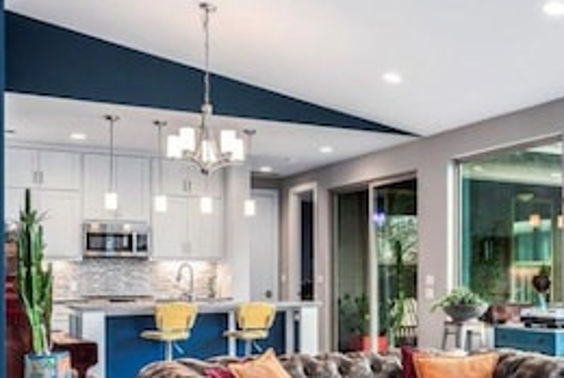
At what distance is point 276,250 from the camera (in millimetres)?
11355

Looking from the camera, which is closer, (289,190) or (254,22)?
(254,22)

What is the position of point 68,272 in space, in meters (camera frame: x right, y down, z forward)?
(-2.32, 0.96, 9.18)

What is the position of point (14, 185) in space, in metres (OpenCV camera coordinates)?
(-2.79, 0.01, 9.04)

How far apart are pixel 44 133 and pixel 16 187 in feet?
2.88

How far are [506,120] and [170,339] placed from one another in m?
3.56

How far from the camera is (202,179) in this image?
9584 millimetres

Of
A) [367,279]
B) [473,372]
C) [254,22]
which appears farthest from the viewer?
[367,279]

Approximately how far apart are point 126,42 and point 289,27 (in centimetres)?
176

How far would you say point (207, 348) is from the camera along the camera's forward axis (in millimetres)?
7632

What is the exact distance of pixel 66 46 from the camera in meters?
7.11

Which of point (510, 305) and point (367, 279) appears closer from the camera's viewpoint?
point (510, 305)

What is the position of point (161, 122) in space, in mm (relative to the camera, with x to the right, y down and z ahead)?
(-1098, -605, 7834)

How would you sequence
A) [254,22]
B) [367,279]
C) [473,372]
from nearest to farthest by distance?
[473,372] < [254,22] < [367,279]

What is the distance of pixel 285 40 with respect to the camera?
6280 mm

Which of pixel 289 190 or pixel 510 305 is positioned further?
pixel 289 190

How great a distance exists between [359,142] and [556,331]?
3671mm

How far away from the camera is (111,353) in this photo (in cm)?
732

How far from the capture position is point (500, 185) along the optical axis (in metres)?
7.27

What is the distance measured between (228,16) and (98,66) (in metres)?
1.62

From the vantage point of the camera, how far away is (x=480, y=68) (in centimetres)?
600

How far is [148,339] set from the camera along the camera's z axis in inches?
284

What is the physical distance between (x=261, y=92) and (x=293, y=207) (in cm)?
360
